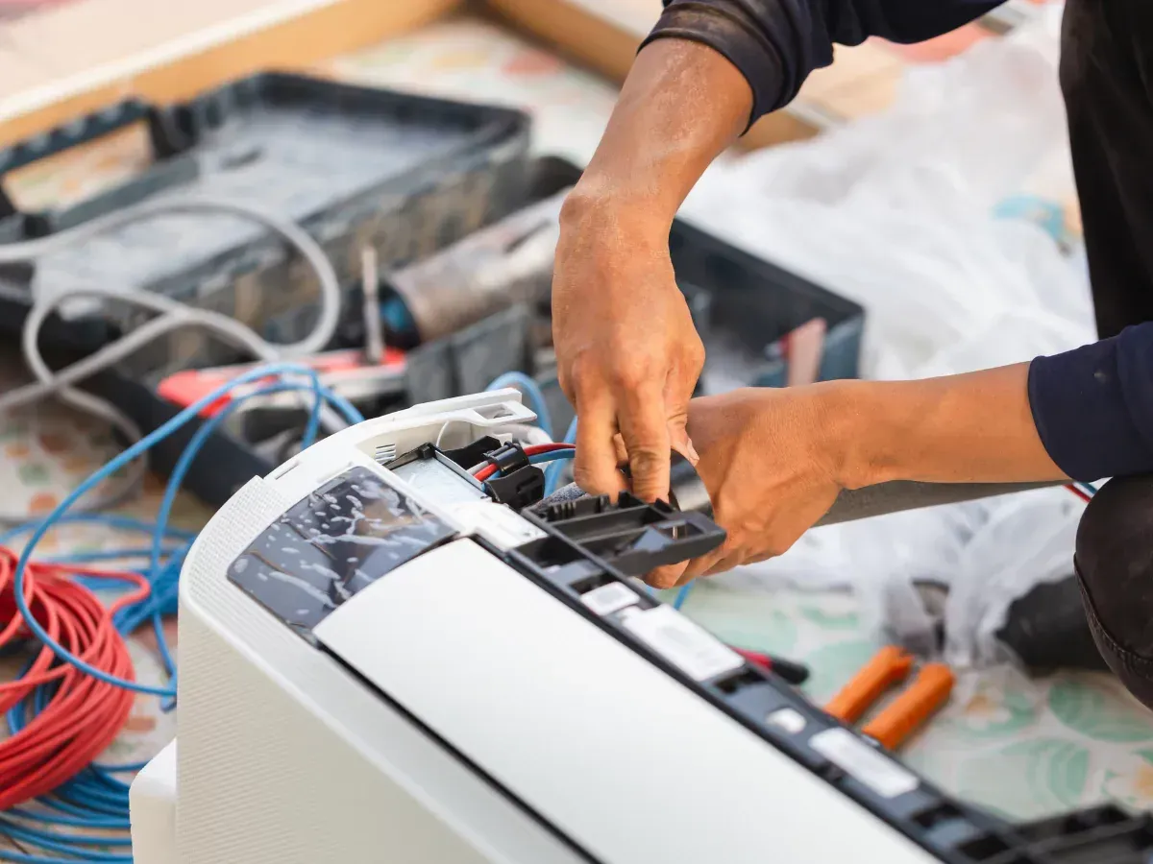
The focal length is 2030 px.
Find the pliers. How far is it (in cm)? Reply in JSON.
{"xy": [904, 702], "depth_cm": 164.1}
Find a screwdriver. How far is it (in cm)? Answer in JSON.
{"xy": [776, 666], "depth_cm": 166.2}
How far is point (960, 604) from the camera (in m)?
1.71
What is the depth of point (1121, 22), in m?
1.41
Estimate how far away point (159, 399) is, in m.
1.79
